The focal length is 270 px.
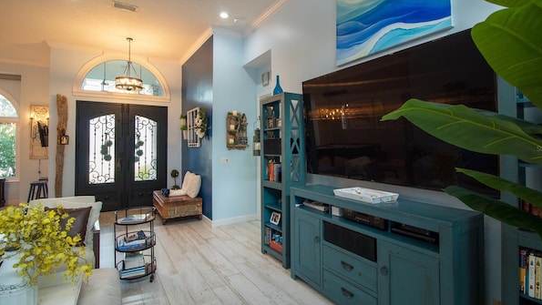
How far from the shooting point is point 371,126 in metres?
2.21

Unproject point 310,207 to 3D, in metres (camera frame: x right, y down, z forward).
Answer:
(0.37, 0.52, 2.61)

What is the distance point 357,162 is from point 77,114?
5709mm

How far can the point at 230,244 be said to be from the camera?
376 cm

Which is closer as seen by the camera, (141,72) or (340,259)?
(340,259)

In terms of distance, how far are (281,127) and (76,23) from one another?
3.96 meters

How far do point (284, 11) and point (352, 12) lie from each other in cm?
137

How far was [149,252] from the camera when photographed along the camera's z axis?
345 centimetres

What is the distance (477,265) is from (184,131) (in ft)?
18.0

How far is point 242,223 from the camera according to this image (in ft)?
15.6

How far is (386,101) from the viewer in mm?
2076

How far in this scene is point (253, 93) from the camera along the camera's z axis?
497cm

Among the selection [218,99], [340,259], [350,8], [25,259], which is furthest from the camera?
[218,99]

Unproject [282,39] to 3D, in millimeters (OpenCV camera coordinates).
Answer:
(164, -1546, 3723)

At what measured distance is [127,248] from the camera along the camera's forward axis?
2685 mm

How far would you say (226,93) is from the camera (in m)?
4.72

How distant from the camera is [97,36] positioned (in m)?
4.99

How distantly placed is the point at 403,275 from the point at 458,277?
0.30 meters

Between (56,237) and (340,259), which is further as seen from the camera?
(340,259)

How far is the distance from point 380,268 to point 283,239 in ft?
4.18

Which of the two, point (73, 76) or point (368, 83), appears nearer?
point (368, 83)

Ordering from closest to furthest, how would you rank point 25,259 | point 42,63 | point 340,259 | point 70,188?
point 25,259
point 340,259
point 70,188
point 42,63

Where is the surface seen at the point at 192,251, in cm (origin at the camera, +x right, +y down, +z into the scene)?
(-99, 126, 351)
